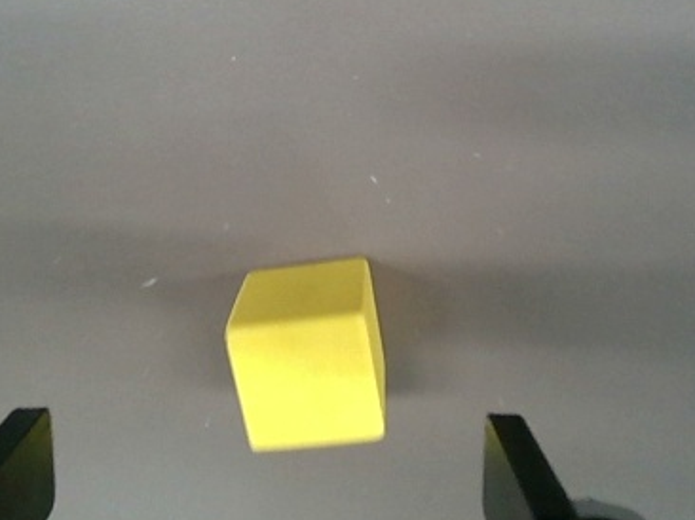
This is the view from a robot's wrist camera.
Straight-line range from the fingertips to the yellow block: 8 centimetres.
